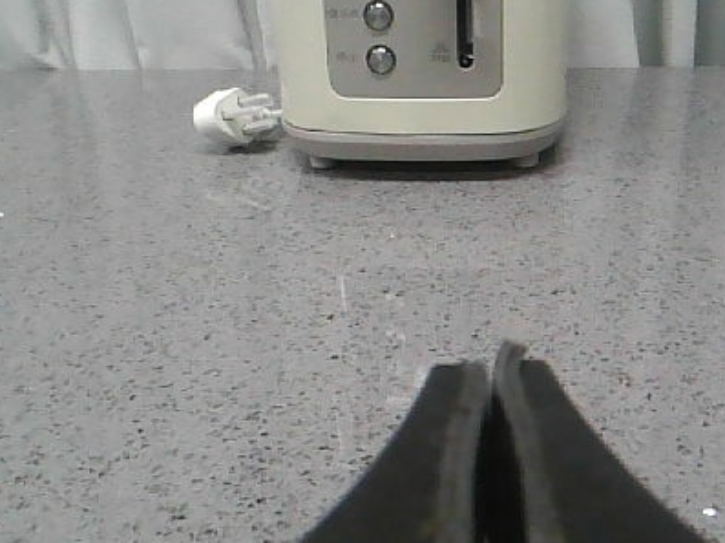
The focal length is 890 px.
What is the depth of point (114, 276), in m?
0.358
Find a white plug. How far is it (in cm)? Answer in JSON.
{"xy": [232, 117], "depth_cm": 48.9}
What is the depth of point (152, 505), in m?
0.234
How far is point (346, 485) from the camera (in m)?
0.240
